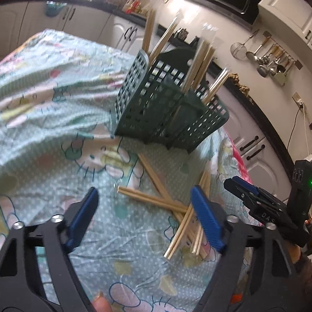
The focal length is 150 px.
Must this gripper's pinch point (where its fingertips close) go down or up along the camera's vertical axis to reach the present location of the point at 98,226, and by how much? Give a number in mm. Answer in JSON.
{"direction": "down", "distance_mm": 40}

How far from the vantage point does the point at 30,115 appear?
0.141m

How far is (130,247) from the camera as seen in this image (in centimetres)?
13.5

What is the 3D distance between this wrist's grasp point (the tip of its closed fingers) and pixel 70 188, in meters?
0.077

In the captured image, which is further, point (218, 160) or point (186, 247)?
point (218, 160)

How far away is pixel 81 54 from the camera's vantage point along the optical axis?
0.988ft

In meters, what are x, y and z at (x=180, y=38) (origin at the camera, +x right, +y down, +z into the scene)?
(0.236, -0.997, 0.960)

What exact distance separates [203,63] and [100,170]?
0.238 metres

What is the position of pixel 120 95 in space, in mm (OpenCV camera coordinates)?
(-53, -92, 209)

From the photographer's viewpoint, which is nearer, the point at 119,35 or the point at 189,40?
the point at 119,35

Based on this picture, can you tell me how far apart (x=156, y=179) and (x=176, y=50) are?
0.201m

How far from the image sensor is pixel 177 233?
6.57 inches

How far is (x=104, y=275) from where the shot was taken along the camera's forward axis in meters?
0.101

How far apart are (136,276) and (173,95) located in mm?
218

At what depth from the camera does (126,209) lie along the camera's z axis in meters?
0.160

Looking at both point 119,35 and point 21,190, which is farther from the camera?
point 119,35

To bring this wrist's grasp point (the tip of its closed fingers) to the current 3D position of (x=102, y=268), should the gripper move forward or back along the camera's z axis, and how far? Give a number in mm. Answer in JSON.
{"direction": "back", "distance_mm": 26}

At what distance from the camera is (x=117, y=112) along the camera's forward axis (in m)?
0.217

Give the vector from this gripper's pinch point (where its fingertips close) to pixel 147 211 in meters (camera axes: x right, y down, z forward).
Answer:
(0.002, 0.036, 0.043)

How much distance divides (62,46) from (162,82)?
0.382m

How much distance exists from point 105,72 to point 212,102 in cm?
25.8

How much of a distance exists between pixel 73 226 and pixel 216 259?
9.20 inches

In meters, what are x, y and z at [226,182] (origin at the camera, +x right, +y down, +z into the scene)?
(0.113, 0.043, 0.213)

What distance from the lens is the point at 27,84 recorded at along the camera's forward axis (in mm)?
156

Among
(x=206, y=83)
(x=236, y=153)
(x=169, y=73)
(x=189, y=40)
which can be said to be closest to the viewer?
(x=169, y=73)

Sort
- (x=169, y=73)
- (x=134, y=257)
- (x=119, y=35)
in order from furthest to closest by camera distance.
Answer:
(x=119, y=35), (x=169, y=73), (x=134, y=257)

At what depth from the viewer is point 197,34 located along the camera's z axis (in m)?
1.033
